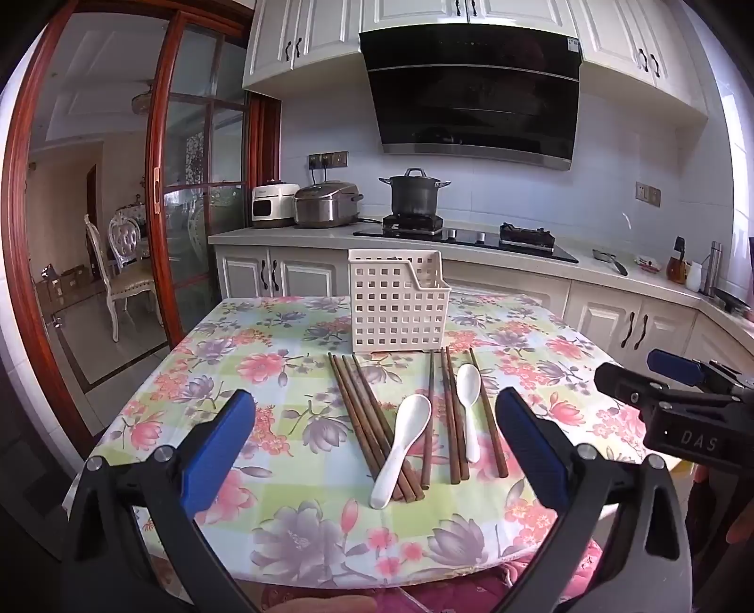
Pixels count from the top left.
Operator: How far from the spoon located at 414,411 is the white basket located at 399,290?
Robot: 17.3 centimeters.
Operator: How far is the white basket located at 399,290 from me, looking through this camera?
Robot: 40.9 centimeters.
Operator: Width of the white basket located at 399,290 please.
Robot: 14.2 centimeters.
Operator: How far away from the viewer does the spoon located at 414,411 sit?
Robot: 30.8 centimeters.
